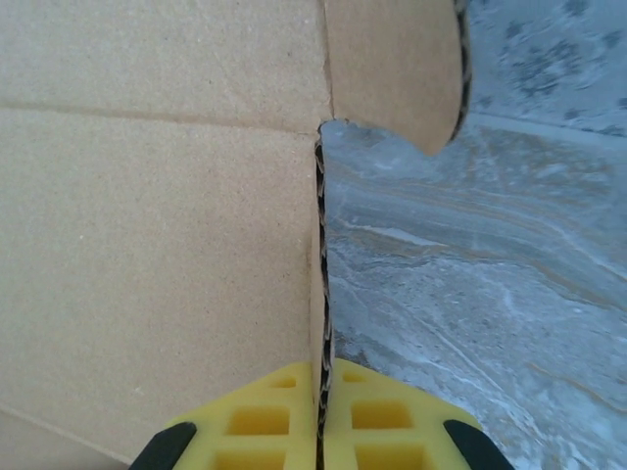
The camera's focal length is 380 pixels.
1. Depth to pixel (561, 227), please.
Roughly 25.0 centimeters.
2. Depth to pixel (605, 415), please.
Roughly 20.4 centimeters.
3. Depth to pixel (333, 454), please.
Roughly 5.6 centimeters.
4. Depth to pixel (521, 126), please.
Roughly 29.0 centimeters.
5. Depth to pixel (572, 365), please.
Roughly 21.6 centimeters.
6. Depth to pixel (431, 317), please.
Roughly 24.0 centimeters.
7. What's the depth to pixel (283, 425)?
Roughly 7.1 centimeters.
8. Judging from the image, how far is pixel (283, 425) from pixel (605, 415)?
Roughly 21.8 centimeters.
